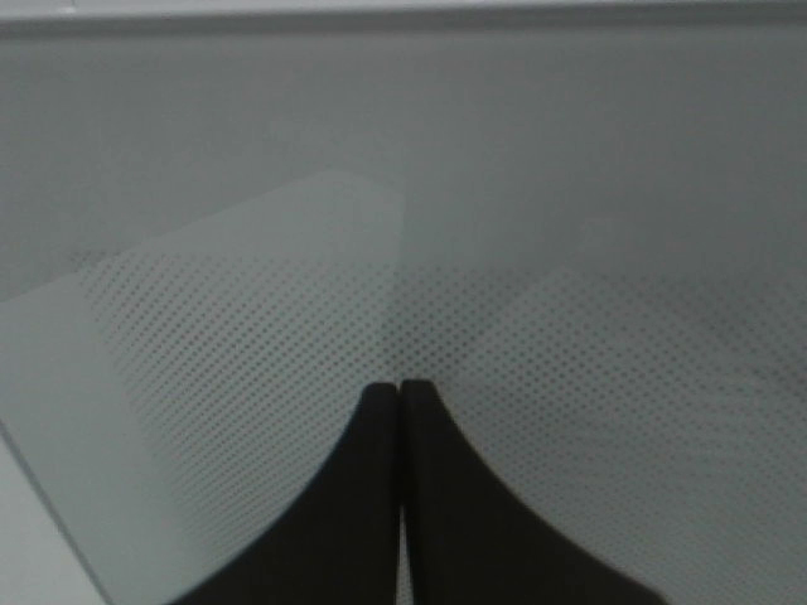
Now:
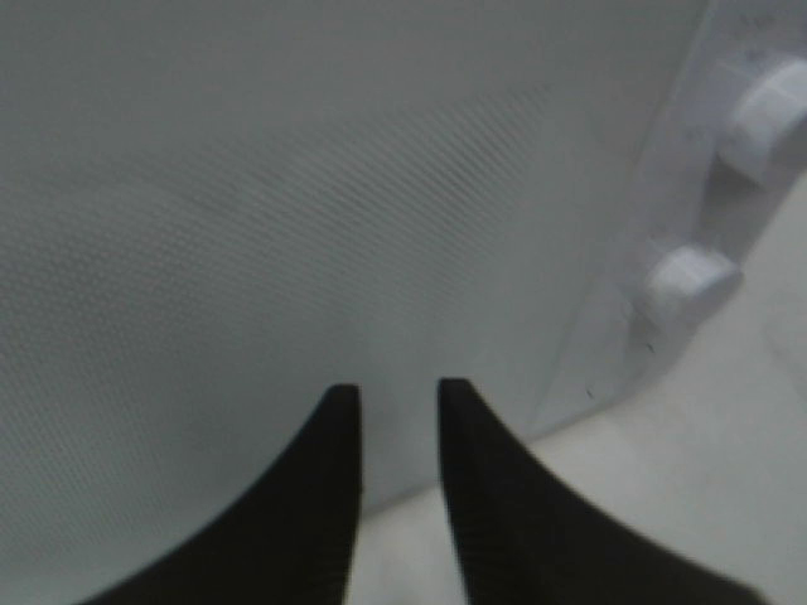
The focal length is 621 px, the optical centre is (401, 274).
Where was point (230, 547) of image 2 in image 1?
on the gripper
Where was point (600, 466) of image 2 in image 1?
out of view
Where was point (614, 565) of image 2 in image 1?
on the gripper
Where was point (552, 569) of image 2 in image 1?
on the gripper
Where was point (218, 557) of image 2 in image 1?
on the gripper
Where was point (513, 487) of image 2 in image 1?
on the gripper
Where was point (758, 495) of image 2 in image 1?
out of view
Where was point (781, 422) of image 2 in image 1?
out of view
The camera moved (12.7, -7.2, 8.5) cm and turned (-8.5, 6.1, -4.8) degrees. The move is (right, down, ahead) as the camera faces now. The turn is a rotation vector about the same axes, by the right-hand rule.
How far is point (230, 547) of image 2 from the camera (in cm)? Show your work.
In image 1: it moves with the camera, so can't triangulate
Depth ≈ 6.9 cm
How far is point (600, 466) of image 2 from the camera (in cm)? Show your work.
In image 1: out of view, so can't triangulate
Depth ≈ 29.8 cm
